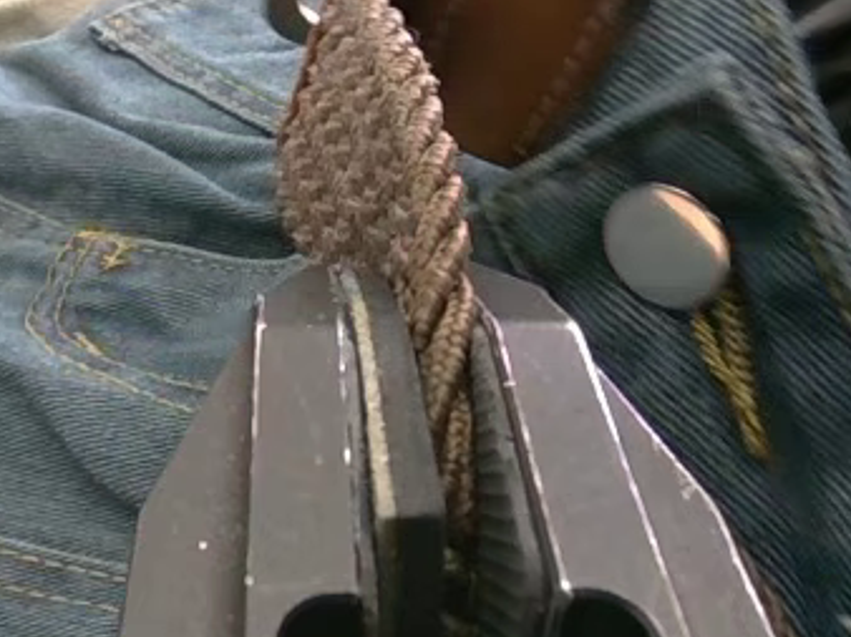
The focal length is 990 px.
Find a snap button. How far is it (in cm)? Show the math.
Position in the image: (665, 242)
Edges: (619, 198), (713, 293)
Size in pixels = √((713 − 619)² + (293 − 198)²) = 134 px
Actual size ≈ 1.6 cm
Depth = focal length × actual size ÷ size in pixels = 990 × 1.6 ÷ 134 = 11.8 cm
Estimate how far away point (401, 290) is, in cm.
8.1
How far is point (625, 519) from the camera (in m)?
0.062
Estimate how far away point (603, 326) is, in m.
0.121
